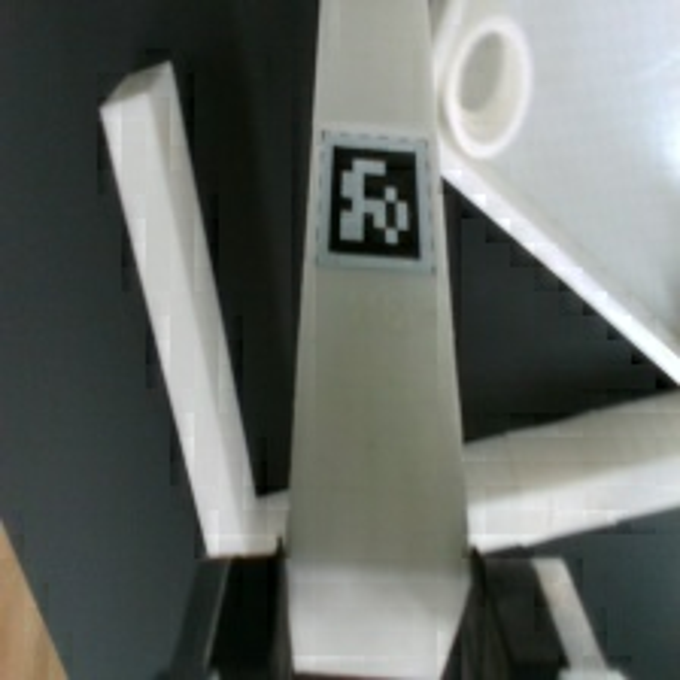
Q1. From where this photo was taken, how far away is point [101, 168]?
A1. 230 mm

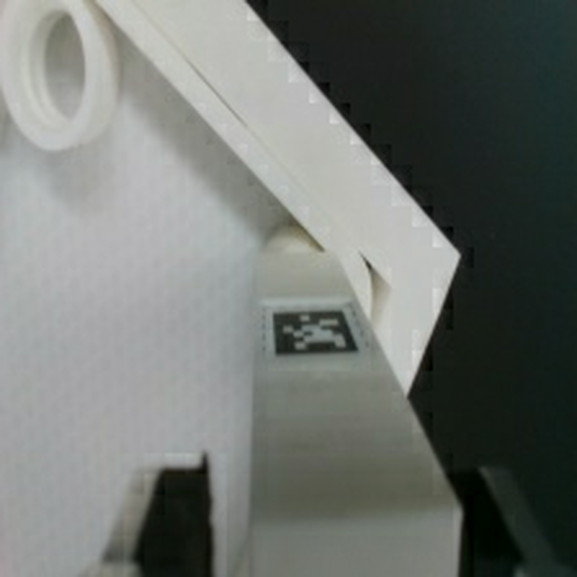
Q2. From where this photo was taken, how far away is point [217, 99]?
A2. 144 mm

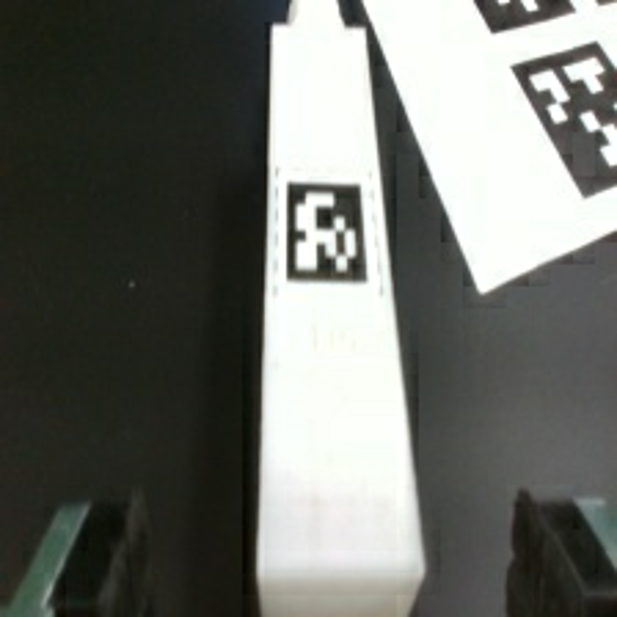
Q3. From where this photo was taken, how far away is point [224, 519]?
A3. 113 mm

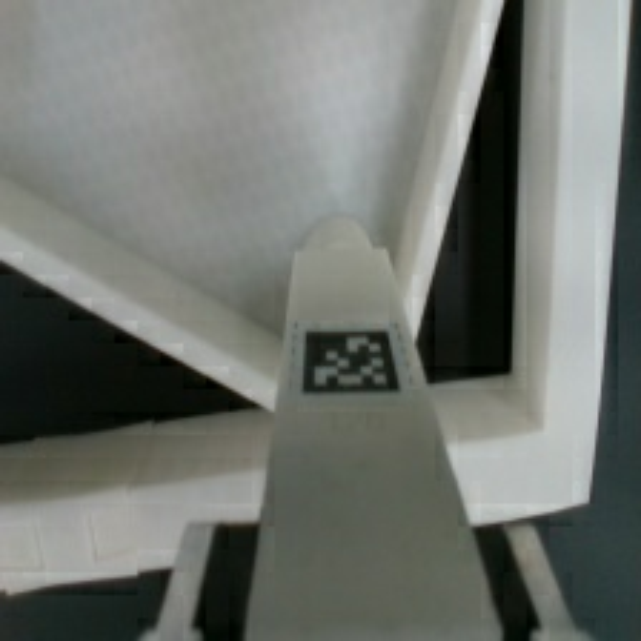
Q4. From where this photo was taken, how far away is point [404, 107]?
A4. 168 mm

